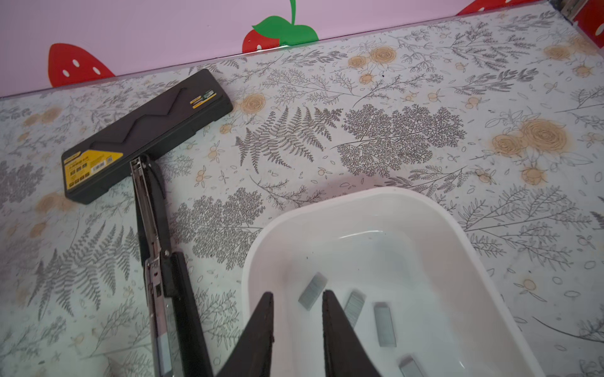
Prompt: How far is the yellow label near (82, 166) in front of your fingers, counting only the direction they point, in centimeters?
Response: 21.3cm

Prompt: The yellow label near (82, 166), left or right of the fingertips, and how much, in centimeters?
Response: Left 29.6cm

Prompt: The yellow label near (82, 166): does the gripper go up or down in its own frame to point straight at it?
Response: Down

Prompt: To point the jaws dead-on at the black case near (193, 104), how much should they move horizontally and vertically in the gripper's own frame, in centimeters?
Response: Left 15.1cm, up 4.5cm

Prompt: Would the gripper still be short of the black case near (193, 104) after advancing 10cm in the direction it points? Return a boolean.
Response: True

